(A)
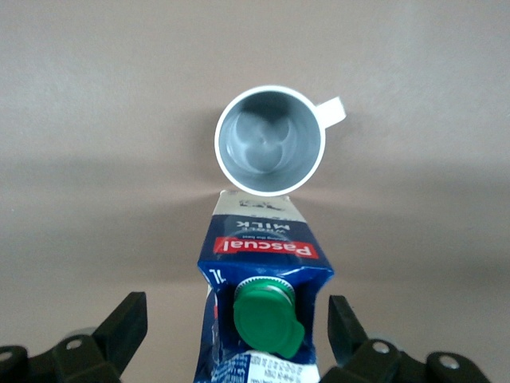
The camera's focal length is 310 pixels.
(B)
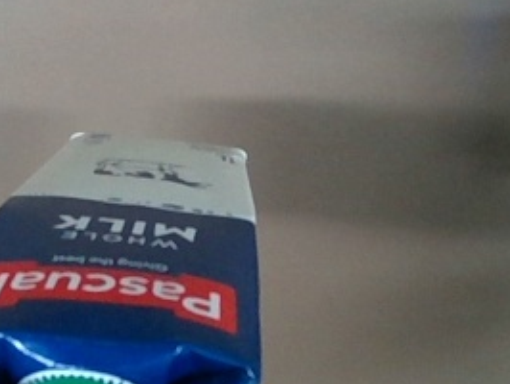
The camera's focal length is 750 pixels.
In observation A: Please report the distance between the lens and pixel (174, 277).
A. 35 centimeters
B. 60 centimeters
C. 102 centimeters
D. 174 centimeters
A. 35 centimeters
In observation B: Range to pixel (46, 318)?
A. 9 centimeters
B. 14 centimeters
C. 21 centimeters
B. 14 centimeters
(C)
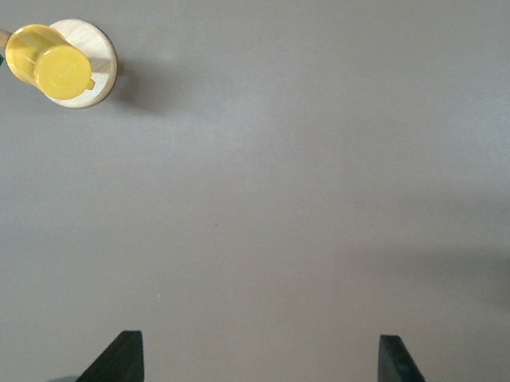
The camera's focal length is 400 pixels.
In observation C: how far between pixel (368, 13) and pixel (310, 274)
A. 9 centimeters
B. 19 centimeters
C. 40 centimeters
C. 40 centimeters
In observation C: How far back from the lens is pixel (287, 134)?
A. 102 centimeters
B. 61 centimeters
B. 61 centimeters
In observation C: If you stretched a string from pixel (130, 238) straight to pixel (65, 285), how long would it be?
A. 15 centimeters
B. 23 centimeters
A. 15 centimeters
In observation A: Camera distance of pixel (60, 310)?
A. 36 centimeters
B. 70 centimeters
A. 36 centimeters
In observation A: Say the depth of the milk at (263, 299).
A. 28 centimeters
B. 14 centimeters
B. 14 centimeters
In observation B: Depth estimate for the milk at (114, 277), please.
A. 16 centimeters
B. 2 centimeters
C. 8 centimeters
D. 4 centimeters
A. 16 centimeters
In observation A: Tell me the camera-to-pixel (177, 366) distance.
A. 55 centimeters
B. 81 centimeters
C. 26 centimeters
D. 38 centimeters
D. 38 centimeters
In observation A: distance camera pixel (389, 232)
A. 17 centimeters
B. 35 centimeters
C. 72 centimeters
B. 35 centimeters
